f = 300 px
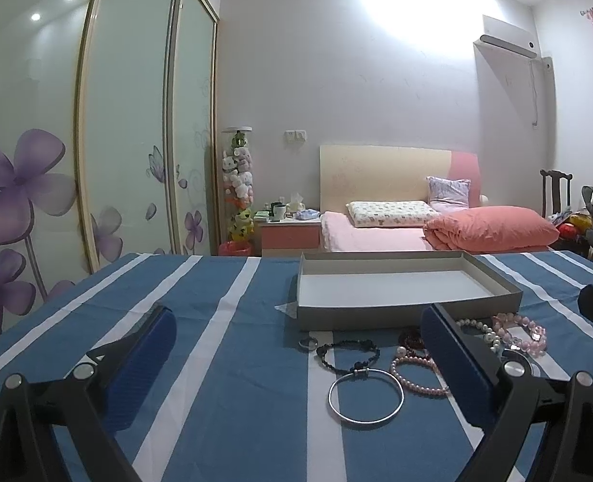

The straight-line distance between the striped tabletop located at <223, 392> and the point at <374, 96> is 2.51 m.
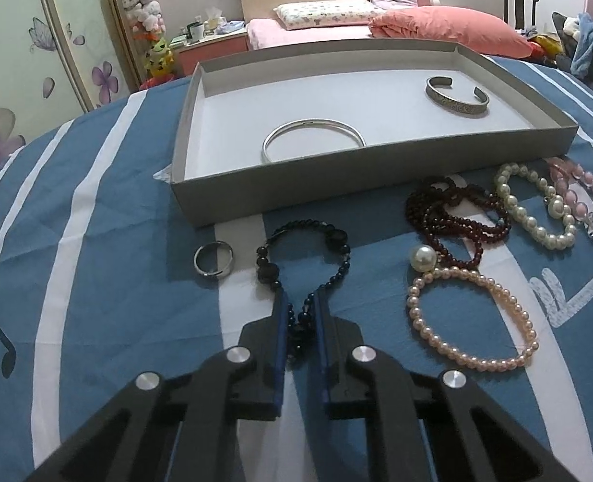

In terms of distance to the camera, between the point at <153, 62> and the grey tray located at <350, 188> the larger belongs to the point at <153, 62>.
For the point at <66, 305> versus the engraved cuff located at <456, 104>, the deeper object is the engraved cuff located at <456, 104>.
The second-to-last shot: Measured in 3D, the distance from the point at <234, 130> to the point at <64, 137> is 1.65 m.
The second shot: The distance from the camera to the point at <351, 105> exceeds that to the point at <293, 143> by 0.03 m.
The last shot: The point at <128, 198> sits 0.19 m from the camera.
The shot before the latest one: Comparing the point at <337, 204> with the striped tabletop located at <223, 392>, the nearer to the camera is the striped tabletop located at <223, 392>.
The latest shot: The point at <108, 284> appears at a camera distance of 0.14 m.
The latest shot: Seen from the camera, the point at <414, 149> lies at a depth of 0.15 m.
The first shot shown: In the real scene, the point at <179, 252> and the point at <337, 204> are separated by 1.31 m, point to point.
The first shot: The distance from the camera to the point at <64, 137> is 0.68 m.
